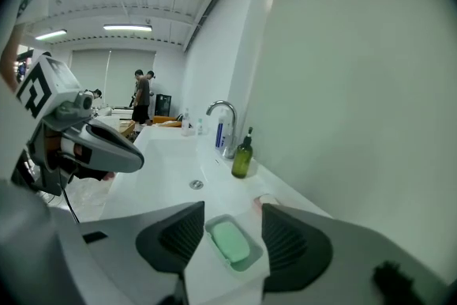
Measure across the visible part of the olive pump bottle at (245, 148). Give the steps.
Actual size ≈ 18.0 cm
Opposite edges: (238, 177), (251, 127)
Size in the image = √((251 − 238)² + (177 − 127)²) = 52 px
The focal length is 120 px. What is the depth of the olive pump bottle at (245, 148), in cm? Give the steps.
Depth = focal length × actual size ÷ size in the image = 120 × 18.0 ÷ 52 = 41.5 cm
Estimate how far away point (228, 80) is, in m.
0.74
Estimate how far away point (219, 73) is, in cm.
87.5
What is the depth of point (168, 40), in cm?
291.4
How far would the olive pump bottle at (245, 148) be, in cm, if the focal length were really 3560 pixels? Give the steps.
Depth = focal length × actual size ÷ size in the image = 3560 × 18.0 ÷ 52 = 1232.3 cm
